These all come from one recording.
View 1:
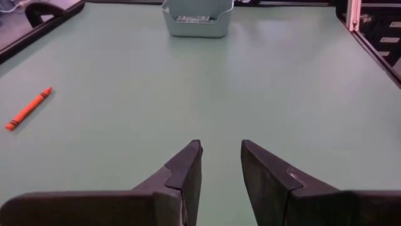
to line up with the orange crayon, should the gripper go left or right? Left.
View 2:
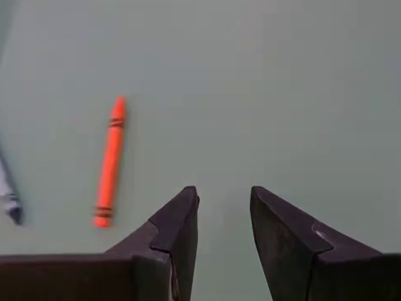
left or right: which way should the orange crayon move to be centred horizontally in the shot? Right.
